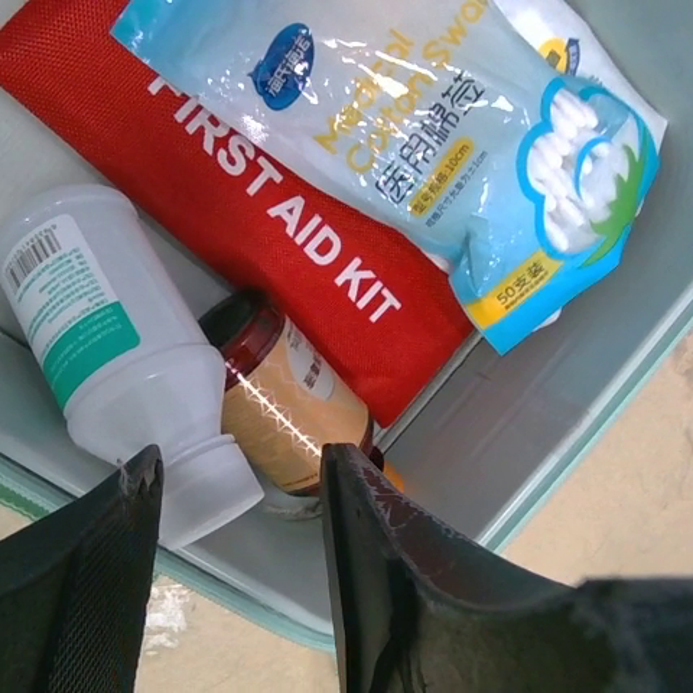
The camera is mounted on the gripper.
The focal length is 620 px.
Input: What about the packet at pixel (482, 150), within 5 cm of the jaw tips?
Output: no
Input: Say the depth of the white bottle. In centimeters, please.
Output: 16.1
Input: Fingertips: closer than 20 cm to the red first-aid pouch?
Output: yes
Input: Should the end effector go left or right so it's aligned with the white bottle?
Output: left
